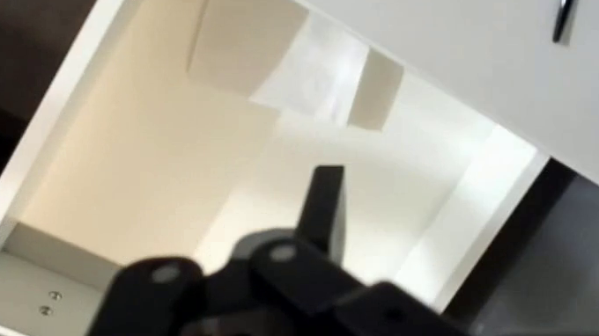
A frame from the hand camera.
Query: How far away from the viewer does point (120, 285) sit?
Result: 4.4 in
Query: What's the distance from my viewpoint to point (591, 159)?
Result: 15.6 in
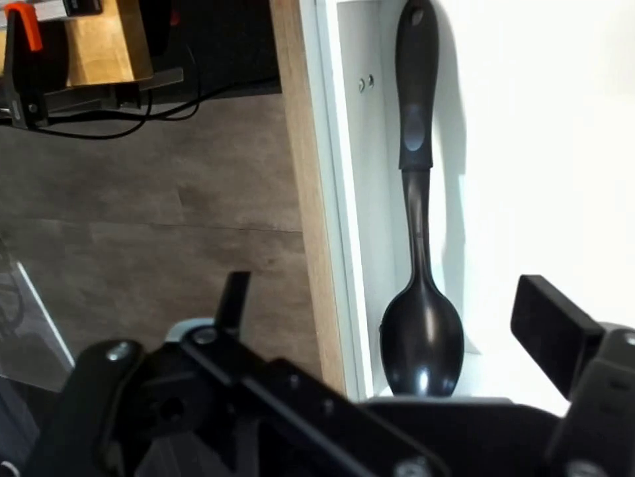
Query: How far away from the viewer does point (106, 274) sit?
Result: 69.0 in
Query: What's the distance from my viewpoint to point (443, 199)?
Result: 15.6 in
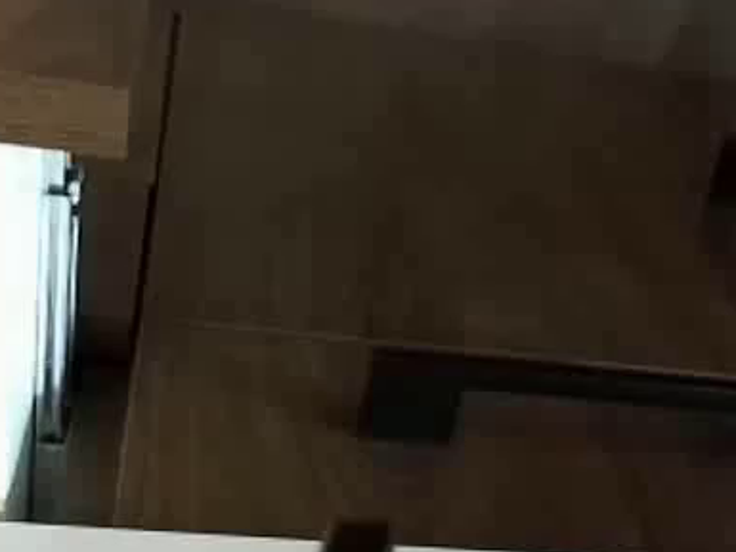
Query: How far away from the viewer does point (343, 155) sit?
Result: 33.1 in
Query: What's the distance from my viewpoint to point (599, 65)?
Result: 47.6 in
